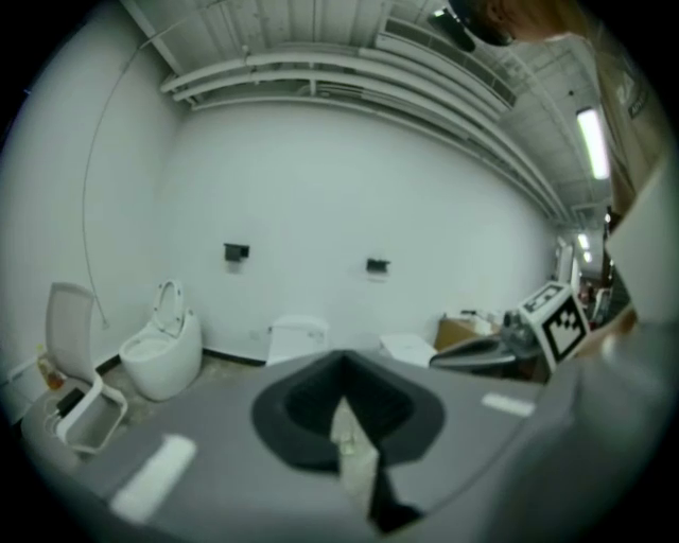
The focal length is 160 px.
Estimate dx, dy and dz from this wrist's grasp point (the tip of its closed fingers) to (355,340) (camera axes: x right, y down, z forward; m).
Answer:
(0.123, 0.563, 1.261)

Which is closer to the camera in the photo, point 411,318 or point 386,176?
point 386,176

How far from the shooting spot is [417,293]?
140.2cm

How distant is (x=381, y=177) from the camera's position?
1.221 meters

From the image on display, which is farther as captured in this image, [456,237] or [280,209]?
[456,237]

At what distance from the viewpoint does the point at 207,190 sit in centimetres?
102.4

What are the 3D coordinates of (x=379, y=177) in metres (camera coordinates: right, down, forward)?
(0.321, -0.810, 1.218)

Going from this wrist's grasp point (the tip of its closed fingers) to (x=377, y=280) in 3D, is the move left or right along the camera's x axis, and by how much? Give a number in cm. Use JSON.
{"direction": "right", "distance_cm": 29.4}

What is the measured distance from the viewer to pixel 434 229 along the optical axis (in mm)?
1350

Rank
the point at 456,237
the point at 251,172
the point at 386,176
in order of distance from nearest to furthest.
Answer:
1. the point at 251,172
2. the point at 386,176
3. the point at 456,237

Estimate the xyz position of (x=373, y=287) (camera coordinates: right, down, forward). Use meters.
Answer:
(0.276, 0.128, 1.332)

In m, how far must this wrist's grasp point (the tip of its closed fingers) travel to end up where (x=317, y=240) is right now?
1.167

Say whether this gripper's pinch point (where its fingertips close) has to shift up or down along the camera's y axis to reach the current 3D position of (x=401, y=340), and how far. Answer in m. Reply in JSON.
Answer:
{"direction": "down", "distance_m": 0.491}

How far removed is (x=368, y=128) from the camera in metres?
1.140

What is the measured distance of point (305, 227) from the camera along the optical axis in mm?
1192

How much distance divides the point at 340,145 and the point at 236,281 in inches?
55.99

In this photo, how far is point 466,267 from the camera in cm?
146.2

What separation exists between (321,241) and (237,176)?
0.902m

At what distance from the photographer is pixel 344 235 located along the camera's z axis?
124.4 centimetres

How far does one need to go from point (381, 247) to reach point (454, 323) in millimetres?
993

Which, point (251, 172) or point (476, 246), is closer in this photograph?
point (251, 172)

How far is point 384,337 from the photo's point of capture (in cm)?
120.4

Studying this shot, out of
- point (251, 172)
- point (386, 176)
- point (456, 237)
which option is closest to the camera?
point (251, 172)

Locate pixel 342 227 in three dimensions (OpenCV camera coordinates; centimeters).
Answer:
(0.6, -36.0, 123.3)

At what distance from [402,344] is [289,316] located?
87.4cm

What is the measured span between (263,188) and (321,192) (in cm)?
46.8

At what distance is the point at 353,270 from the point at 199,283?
1.338 meters
